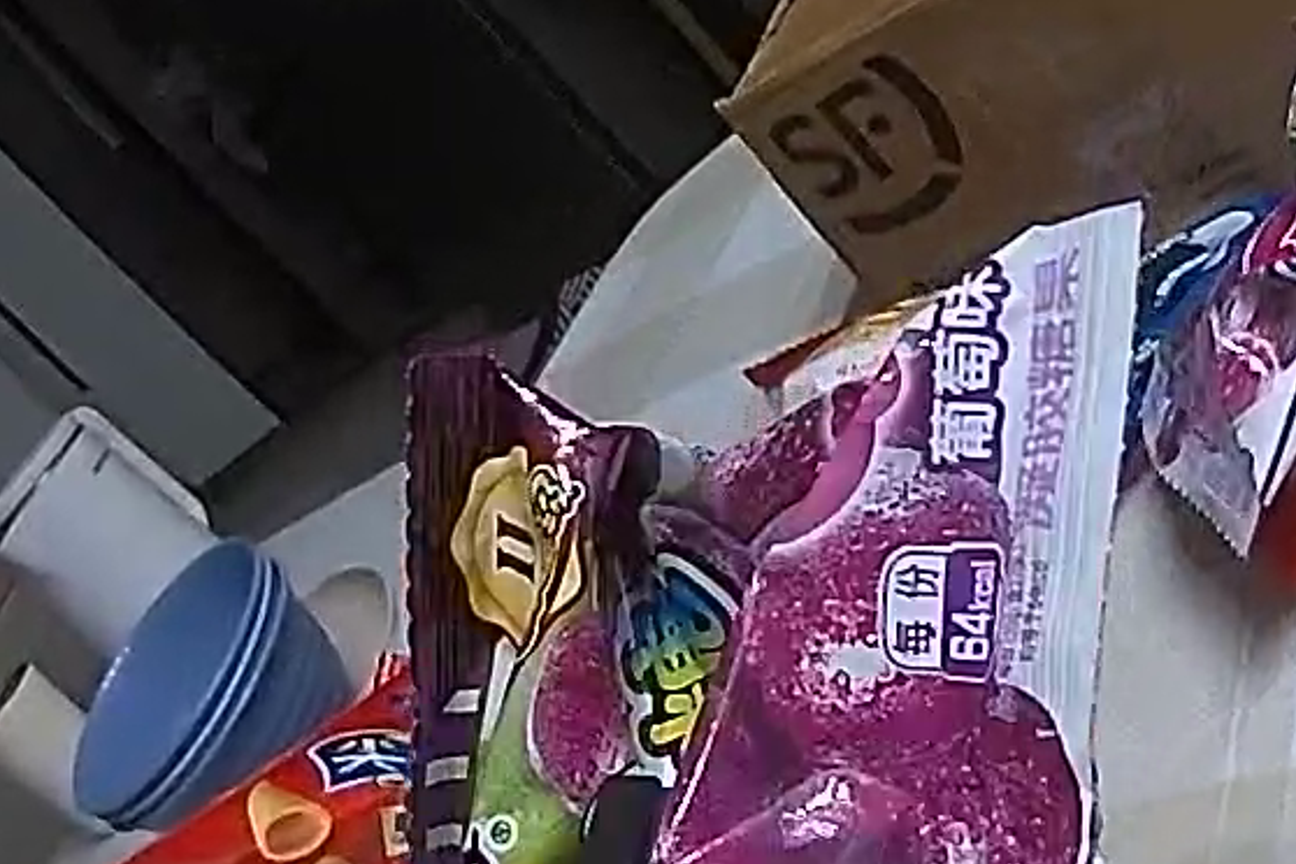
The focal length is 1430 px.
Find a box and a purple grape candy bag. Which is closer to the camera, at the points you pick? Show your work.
Box: pixel (1057, 12), depth ≈ 35.7 cm
Purple grape candy bag: pixel (876, 830), depth ≈ 10.1 cm
Depths: 10.1 < 35.7
Closer to the camera: purple grape candy bag
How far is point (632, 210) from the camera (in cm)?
232.2
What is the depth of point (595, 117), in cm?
220.5
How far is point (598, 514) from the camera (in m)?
0.127
